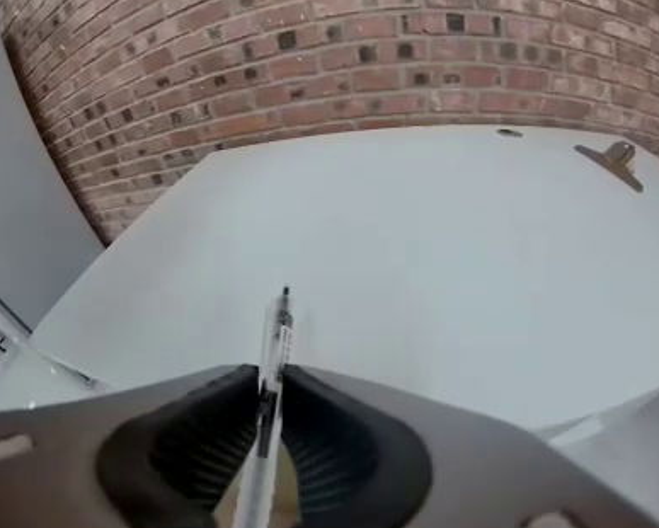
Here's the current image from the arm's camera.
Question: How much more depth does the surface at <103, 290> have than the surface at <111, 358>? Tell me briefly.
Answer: Around 63 mm, I think.

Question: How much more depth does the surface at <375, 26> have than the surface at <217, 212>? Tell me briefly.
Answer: Around 67 mm, I think.

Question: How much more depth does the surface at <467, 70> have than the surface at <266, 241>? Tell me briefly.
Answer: Around 175 mm, I think.

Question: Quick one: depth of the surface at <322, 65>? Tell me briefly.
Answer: It's roughly 491 mm from the lens.

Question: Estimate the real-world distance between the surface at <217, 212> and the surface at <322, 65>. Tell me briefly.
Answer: My estimate is 426 mm.

